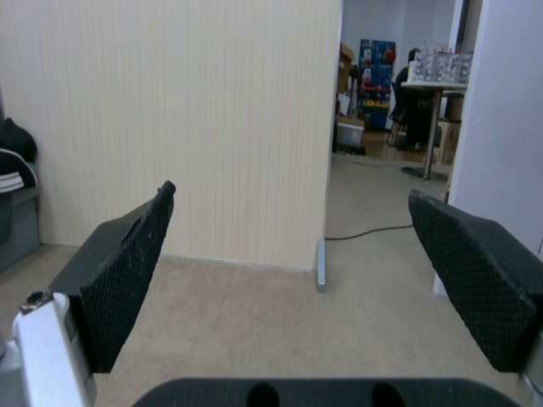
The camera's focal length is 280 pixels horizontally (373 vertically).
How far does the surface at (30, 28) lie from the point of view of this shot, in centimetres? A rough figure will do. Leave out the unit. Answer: 101
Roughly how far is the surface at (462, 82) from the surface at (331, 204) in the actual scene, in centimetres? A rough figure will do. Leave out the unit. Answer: 182
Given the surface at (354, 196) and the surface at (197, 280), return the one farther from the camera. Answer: surface at (354, 196)
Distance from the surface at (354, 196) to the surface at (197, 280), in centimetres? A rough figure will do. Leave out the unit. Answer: 138
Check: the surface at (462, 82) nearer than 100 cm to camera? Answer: no
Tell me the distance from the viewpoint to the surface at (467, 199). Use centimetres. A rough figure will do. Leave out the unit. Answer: 98
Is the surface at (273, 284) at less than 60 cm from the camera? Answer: no
